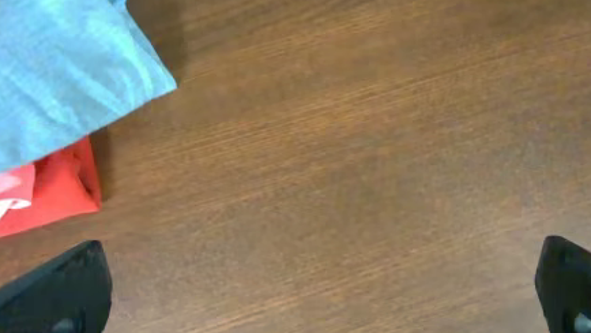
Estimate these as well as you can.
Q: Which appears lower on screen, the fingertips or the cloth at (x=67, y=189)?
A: the fingertips
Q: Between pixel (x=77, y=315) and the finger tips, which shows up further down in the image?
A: pixel (x=77, y=315)
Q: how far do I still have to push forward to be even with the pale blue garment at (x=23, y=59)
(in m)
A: about 0.133 metres
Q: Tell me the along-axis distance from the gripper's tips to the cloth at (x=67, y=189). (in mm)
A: about 137 millimetres
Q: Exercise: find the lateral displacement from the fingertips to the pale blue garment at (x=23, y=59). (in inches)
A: left: 5.8 inches
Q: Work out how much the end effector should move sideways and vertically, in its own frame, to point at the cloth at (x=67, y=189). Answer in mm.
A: left: 150 millimetres, then down: 84 millimetres
